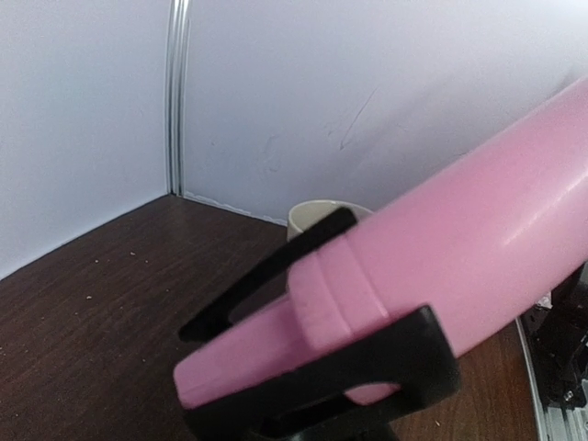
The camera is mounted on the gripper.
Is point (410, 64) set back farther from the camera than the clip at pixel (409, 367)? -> yes
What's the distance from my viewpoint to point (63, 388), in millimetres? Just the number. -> 208
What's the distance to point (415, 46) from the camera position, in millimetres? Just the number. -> 424
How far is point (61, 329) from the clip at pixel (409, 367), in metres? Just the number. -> 0.381
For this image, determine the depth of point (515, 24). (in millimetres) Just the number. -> 339
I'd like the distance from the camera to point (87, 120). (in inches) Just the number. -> 17.0
